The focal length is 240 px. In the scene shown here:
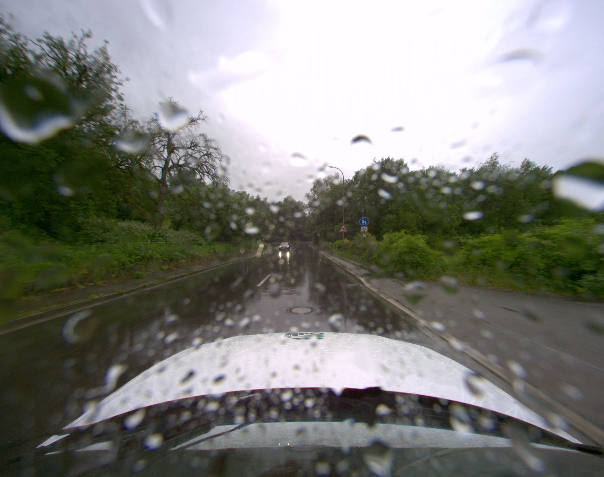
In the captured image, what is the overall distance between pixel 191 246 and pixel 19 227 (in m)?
8.32

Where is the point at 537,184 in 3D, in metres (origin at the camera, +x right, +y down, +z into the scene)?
(32.42, -7.32, 33.56)

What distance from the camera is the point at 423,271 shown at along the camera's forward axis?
8823 millimetres

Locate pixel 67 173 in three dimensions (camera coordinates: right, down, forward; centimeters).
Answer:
(-851, -232, 877)

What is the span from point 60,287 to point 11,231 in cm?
513

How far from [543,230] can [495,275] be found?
2.37 metres

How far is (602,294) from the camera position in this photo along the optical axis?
21.4 feet

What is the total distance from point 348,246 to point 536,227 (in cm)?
1480

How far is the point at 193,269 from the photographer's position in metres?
12.9

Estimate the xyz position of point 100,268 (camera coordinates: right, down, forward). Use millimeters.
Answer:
(-6870, 999, 8178)

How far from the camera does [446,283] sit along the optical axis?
25.1ft

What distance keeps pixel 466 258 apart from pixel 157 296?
13570 mm

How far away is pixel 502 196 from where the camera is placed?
34.7m

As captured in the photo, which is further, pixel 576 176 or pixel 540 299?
pixel 576 176

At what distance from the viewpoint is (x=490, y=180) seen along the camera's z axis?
33147 millimetres

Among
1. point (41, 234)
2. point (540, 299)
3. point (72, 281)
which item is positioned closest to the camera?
point (540, 299)

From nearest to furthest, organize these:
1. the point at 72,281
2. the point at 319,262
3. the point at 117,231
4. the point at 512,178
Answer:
the point at 72,281, the point at 117,231, the point at 512,178, the point at 319,262

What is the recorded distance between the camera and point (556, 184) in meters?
36.6

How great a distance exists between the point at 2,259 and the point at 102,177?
14.4ft

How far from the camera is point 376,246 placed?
42.6 ft

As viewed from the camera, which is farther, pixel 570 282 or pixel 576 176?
pixel 576 176

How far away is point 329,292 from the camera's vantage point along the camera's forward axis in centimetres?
725

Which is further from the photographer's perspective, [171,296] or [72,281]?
[171,296]
